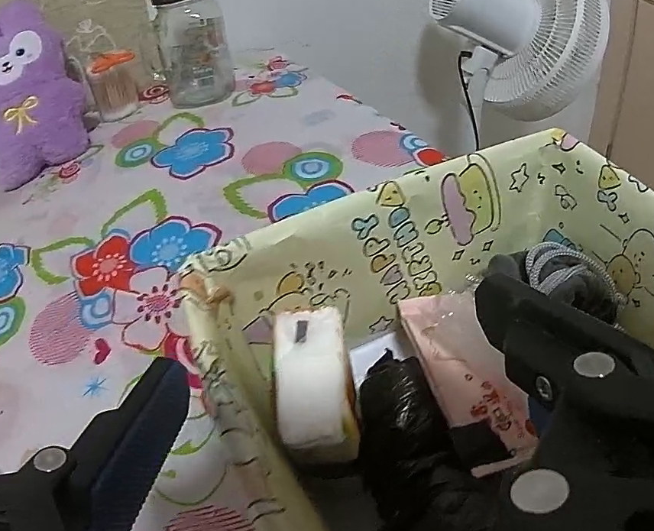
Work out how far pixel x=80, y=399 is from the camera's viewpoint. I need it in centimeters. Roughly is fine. 24 cm
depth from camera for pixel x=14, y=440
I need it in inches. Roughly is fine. 9 in
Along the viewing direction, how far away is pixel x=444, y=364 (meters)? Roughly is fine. 0.19 m
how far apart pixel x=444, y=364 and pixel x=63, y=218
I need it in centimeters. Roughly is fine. 36 cm
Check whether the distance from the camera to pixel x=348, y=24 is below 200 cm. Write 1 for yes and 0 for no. 1
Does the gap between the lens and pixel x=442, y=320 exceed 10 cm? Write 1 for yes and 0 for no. 1
